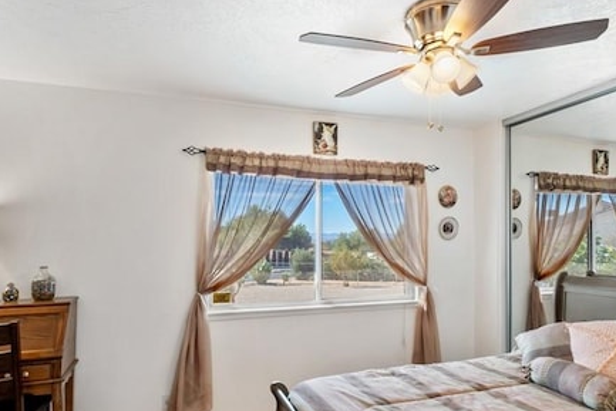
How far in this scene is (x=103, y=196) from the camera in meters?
2.93

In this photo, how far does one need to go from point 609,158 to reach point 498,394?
1963mm

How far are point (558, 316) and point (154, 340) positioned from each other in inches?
124

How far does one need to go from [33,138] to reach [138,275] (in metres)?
1.16

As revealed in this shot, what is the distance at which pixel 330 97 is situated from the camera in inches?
124

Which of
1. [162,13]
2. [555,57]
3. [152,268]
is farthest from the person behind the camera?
[152,268]

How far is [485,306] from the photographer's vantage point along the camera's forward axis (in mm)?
3692

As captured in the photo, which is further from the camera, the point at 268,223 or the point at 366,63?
the point at 268,223

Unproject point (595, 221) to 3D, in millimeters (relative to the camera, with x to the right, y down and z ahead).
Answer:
(2110, 124, 2920)

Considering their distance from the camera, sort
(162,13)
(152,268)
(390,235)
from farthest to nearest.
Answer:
(390,235), (152,268), (162,13)

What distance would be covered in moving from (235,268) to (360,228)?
1126mm

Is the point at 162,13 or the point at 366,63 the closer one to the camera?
the point at 162,13

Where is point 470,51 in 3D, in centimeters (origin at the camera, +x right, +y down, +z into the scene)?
(70, -65, 179)

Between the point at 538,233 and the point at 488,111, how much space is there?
1.11 metres

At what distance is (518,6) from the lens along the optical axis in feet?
6.33

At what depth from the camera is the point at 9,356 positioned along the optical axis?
2.05 m

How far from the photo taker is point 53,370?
7.44 feet

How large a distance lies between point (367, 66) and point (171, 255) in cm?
193

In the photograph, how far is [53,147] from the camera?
287 centimetres

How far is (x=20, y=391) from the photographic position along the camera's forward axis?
2.07 meters

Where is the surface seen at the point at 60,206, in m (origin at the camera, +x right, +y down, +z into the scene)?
(-1.73, 0.02, 2.84)

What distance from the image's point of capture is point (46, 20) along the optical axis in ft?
6.89

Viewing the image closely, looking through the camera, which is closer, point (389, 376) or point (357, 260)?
point (389, 376)
